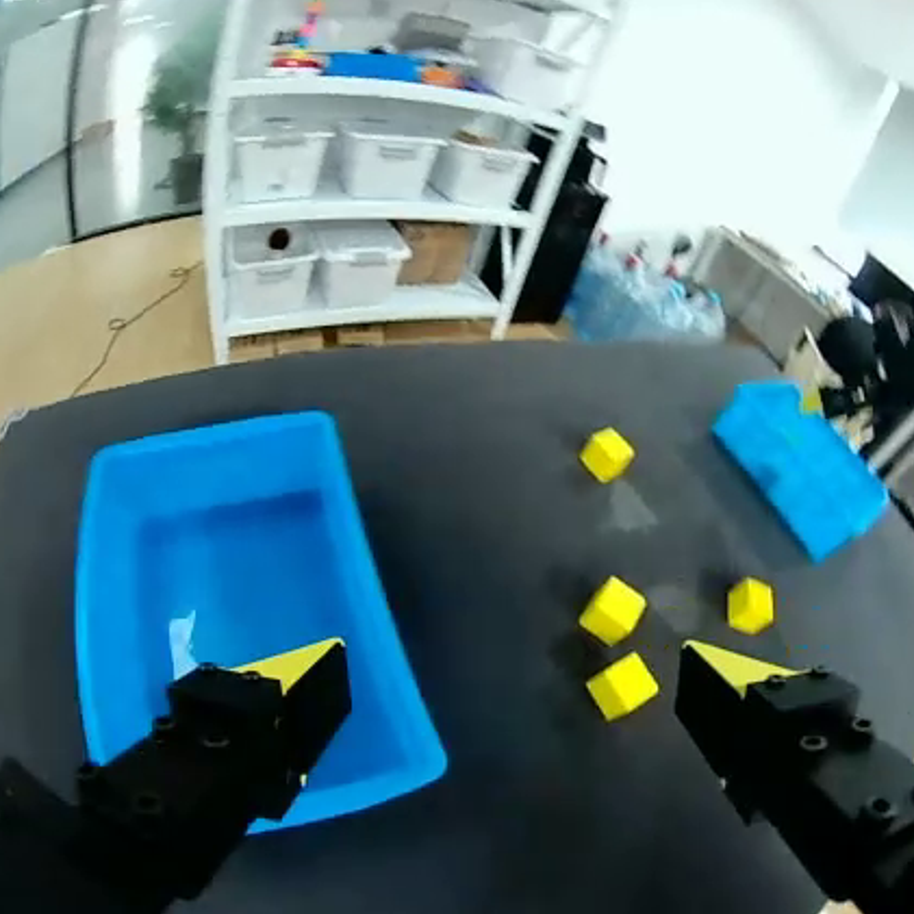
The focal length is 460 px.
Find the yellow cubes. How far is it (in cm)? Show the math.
Pixel: (611, 606)
Edges: (597, 636), (630, 587)
Size in the image = √((630 − 597)² + (636 − 587)²) = 59 px
Actual size ≈ 4.1 cm
Distance = focal length × actual size / size in the image = 460 × 4.1 / 59 = 32.0 cm
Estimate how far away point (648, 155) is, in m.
1.81
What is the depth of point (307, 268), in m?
1.24
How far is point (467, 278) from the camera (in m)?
1.80
